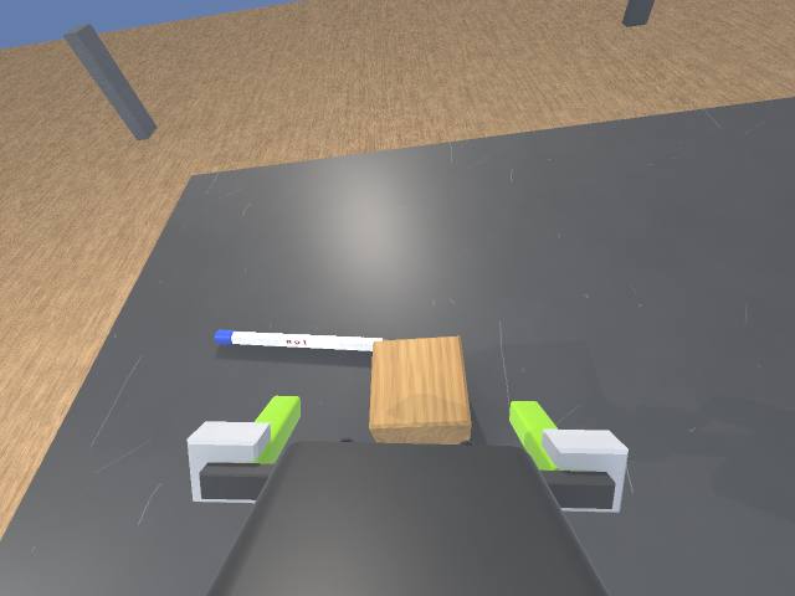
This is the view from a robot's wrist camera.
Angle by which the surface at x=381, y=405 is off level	0 deg
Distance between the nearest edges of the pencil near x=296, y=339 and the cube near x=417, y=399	17mm
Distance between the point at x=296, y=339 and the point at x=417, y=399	113mm
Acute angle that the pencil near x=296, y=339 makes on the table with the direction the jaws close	6 deg
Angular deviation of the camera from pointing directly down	38 deg
